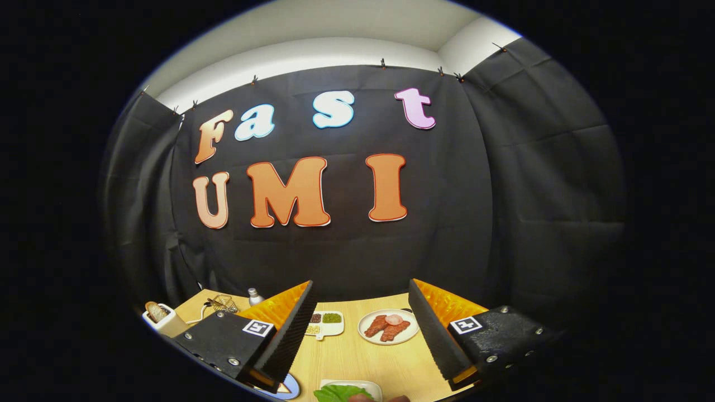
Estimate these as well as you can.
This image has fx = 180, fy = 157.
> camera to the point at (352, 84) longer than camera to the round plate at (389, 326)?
Yes
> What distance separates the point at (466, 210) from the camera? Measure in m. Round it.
Maybe 0.75 m.
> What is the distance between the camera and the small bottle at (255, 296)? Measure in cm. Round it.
I'd say 45 cm.
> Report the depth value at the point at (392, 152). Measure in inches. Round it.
Around 29 in.
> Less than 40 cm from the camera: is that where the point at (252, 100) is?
No
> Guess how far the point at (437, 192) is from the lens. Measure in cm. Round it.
About 76 cm from the camera.
